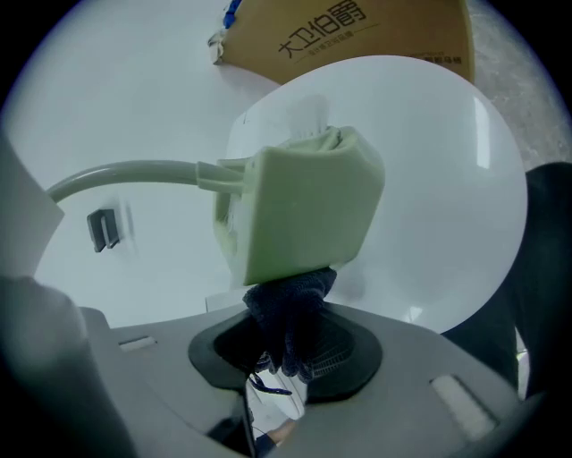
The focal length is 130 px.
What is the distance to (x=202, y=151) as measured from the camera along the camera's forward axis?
485 mm

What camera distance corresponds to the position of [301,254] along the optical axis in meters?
0.086

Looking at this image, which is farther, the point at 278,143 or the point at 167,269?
the point at 167,269

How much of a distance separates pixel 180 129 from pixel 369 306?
779 millimetres

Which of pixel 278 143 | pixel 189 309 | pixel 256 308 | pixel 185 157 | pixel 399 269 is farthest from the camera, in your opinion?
pixel 189 309

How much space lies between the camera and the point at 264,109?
244 mm

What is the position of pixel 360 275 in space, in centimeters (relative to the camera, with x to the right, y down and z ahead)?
(8.2, 4.7, 13.3)

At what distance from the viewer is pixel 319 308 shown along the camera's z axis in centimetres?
8.6

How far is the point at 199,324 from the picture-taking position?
5.9 cm

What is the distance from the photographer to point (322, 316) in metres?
0.076

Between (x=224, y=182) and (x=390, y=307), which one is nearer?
(x=224, y=182)

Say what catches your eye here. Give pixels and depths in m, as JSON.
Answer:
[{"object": "toilet brush", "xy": [304, 207], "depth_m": 0.070}, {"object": "dark blue cloth", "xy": [290, 308], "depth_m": 0.082}]

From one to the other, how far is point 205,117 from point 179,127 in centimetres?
11.7

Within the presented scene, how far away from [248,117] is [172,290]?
972 mm

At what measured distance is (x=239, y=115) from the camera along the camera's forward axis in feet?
1.615

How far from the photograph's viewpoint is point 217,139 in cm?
49.6

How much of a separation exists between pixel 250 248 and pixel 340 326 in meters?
0.065

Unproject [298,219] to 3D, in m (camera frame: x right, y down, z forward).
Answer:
(0.007, -0.007, 0.072)
